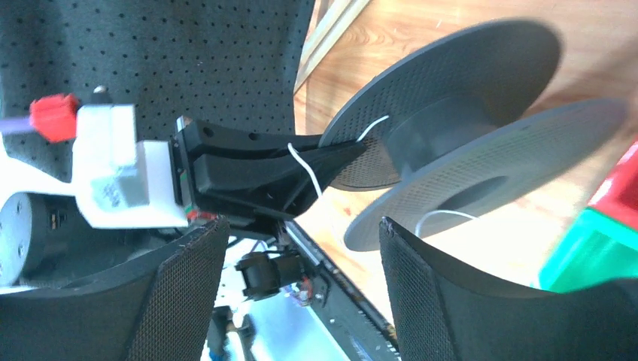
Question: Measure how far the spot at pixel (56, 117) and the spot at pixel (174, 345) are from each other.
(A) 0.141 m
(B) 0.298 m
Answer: A

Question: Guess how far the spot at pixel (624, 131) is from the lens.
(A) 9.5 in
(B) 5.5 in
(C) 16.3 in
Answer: A

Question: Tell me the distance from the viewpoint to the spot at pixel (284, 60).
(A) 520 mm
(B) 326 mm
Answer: A

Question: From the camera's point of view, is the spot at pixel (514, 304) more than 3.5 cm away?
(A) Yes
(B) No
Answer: A

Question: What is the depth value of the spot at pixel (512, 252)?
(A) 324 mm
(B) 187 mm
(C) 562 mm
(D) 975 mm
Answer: A

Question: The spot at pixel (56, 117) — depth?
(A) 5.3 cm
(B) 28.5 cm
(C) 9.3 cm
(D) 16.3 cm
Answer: D

